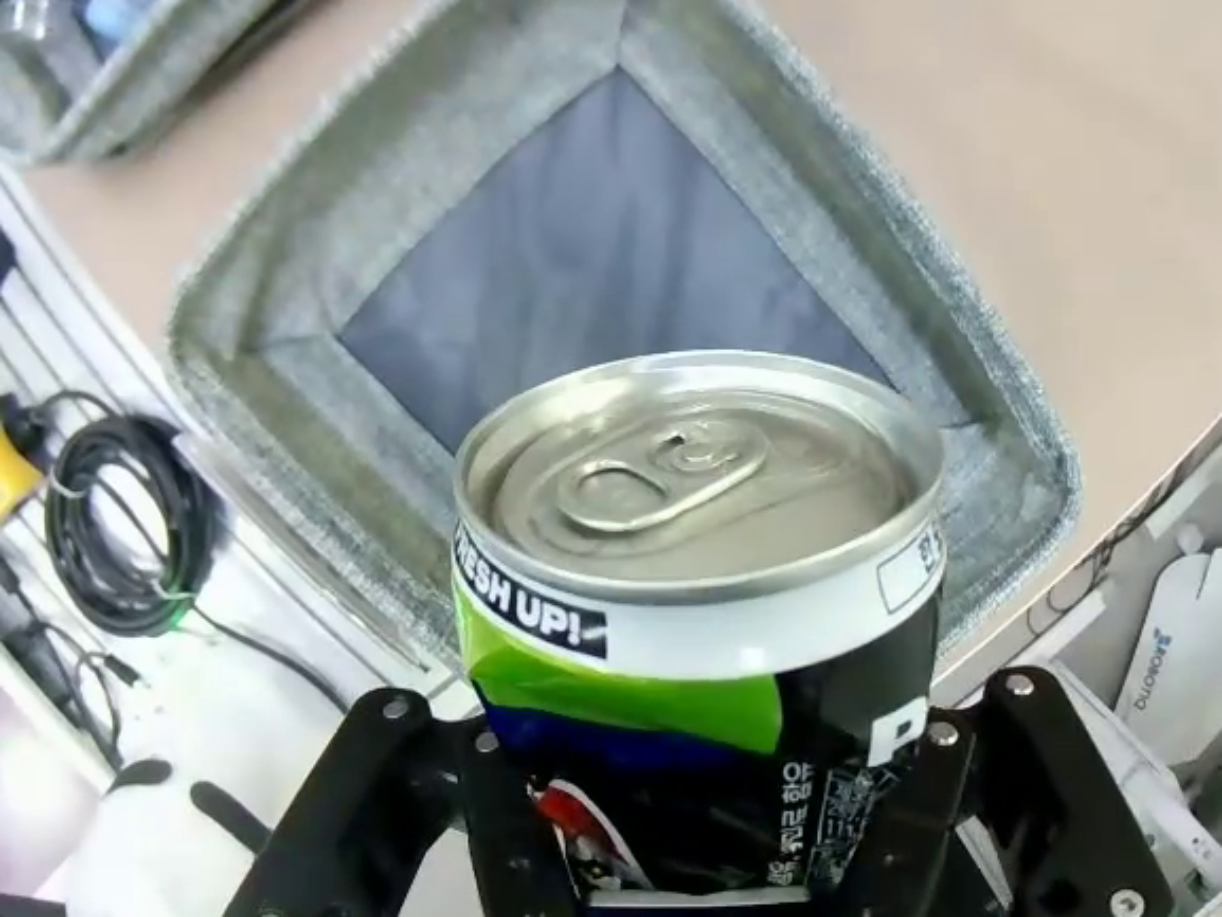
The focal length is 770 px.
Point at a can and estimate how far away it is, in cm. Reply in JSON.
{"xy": [702, 555], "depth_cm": 9.1}
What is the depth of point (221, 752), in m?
0.420
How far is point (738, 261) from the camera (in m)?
0.304
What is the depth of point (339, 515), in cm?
25.4
